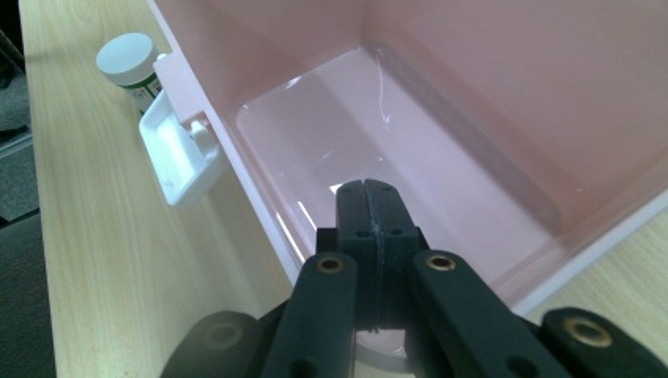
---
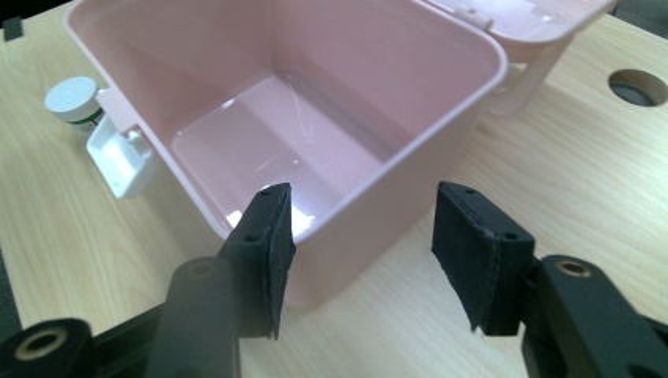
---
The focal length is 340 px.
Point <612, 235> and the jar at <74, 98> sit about forty-two centimetres from each other.
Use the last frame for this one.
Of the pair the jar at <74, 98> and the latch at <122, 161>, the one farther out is the jar.
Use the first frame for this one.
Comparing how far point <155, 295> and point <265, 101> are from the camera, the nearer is point <155, 295>.
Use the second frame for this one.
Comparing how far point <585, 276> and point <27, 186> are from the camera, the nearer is point <585, 276>.
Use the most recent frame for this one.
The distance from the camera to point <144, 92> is twenty-seven centimetres.
